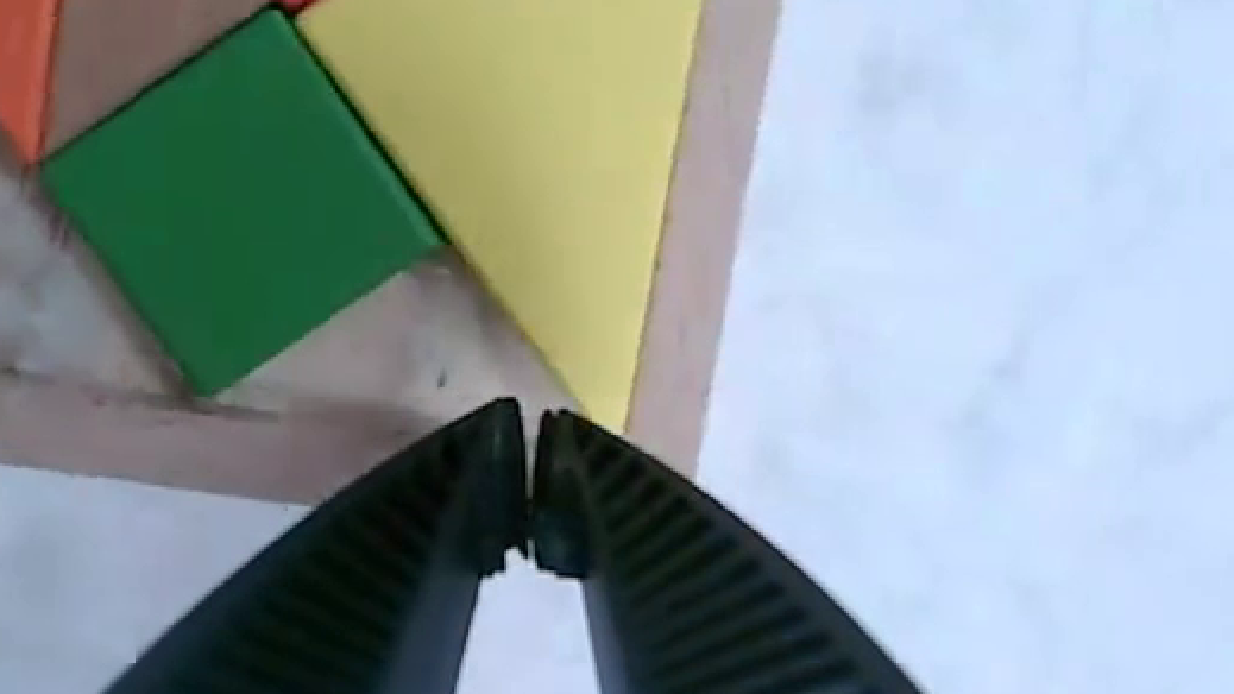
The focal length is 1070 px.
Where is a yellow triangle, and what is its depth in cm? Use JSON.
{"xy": [510, 46], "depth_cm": 12.9}
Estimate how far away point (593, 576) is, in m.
0.103
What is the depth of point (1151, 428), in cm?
14.7
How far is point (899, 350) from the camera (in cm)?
14.4
